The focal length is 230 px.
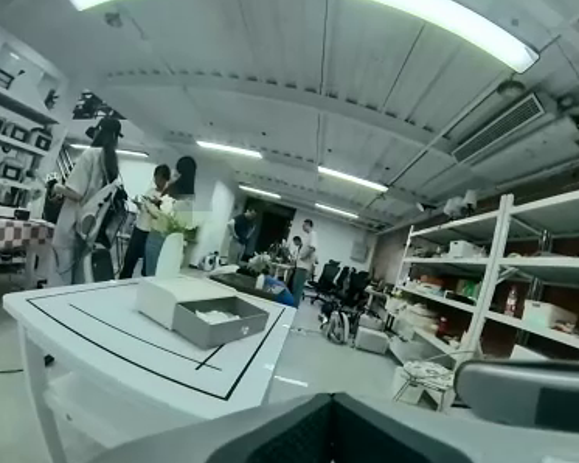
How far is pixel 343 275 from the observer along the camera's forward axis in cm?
413.9

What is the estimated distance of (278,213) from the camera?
4.89 m

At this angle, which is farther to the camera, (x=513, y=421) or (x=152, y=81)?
(x=152, y=81)

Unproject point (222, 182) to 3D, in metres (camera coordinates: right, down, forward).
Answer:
(-1.416, -1.050, 5.005)

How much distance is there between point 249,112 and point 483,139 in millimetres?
2839

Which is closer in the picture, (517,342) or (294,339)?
(517,342)

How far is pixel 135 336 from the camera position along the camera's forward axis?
0.38m

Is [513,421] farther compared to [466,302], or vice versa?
[466,302]

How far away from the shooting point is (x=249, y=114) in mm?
3219

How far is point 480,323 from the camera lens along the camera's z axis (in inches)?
49.39

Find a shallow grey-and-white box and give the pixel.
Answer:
(202,313)

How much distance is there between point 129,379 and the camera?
0.26m

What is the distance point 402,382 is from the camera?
159.8 centimetres

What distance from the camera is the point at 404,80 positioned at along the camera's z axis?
5.912 ft

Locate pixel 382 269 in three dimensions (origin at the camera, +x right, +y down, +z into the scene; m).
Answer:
(1.747, 0.691, 4.129)

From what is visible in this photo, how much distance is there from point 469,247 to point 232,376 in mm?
2359

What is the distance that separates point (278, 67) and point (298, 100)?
0.40 m

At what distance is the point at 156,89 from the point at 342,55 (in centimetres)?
265.4
